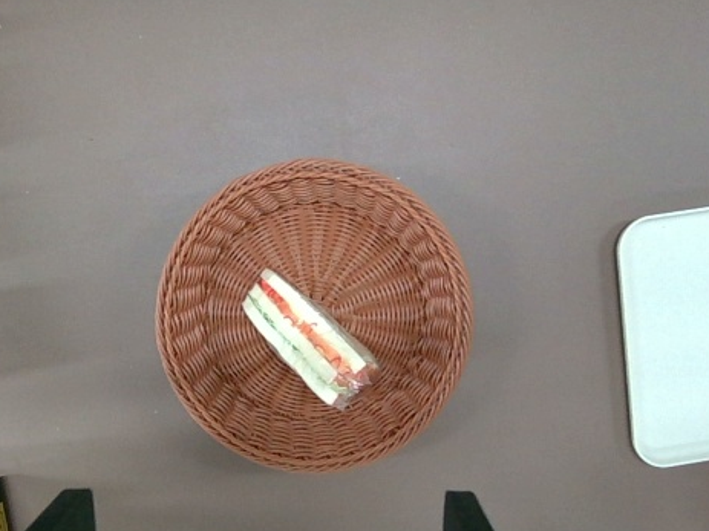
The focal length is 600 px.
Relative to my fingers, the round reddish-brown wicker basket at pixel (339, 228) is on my right.
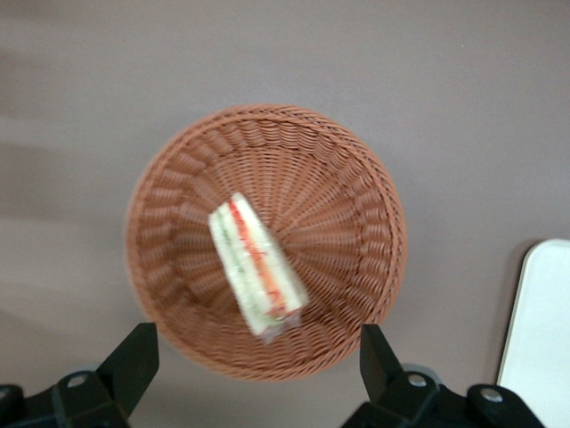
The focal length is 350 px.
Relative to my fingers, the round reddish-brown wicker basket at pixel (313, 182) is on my right.
